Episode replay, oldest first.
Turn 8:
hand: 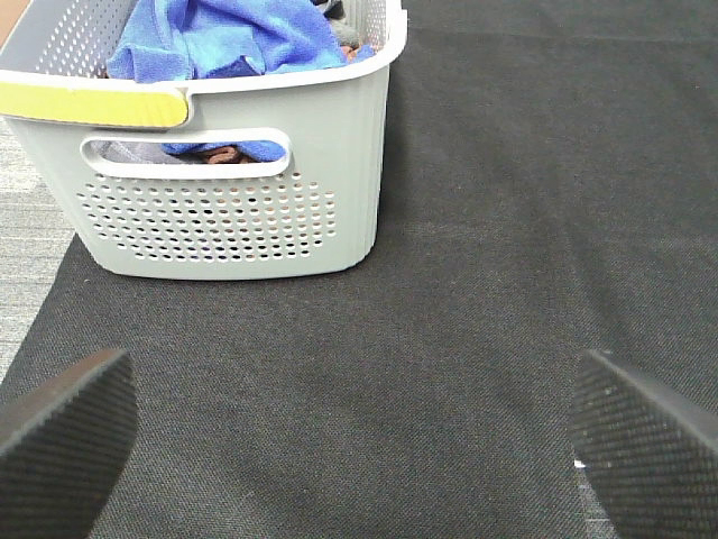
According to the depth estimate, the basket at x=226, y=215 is 371 mm from the camera.
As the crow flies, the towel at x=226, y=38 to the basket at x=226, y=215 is 247 mm.
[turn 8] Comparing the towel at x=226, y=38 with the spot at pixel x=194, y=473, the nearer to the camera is the spot at pixel x=194, y=473.
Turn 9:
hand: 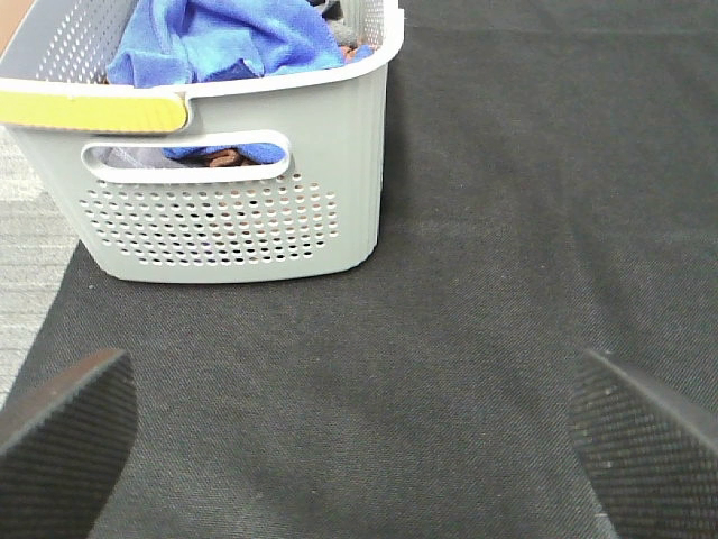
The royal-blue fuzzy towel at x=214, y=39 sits 538 mm from the camera.
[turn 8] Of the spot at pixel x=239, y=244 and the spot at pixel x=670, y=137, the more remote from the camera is the spot at pixel x=670, y=137.
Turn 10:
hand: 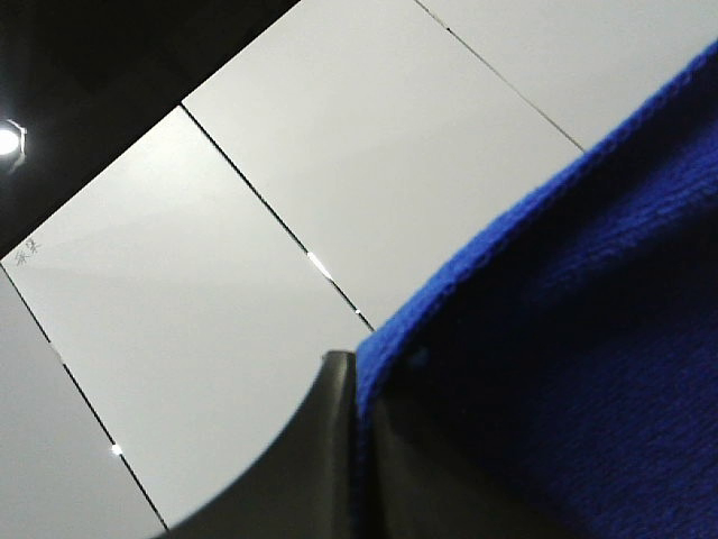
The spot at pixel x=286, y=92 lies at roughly 917 mm from the camera.
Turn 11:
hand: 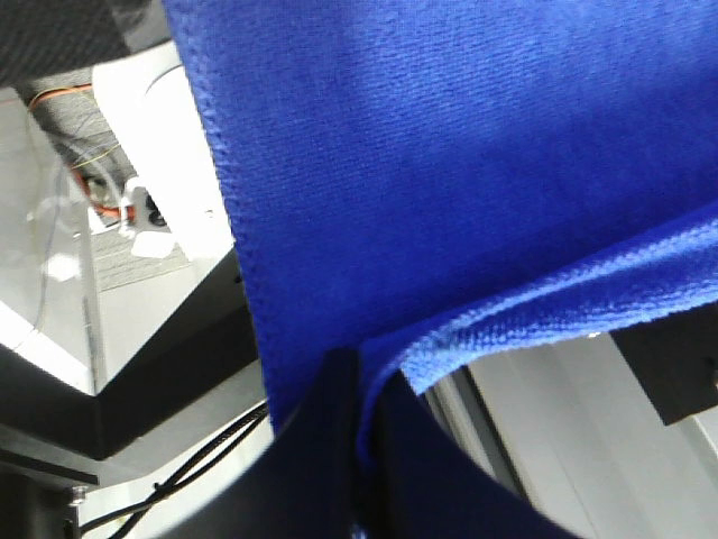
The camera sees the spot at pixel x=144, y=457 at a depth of 248 mm.
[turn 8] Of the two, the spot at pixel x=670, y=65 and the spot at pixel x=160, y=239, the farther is the spot at pixel x=670, y=65.
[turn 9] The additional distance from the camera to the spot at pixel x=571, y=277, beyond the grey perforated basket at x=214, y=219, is 64 mm.
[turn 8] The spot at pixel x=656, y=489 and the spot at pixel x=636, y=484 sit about 6 mm from each other.
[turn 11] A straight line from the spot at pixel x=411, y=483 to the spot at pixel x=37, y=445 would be 164 mm long.
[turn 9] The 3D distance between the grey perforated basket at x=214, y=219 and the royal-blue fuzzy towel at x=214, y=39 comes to 248 mm.
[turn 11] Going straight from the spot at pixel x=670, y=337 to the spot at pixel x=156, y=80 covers 315 mm.
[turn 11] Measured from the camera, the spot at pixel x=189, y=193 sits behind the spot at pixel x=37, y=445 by 273 mm.
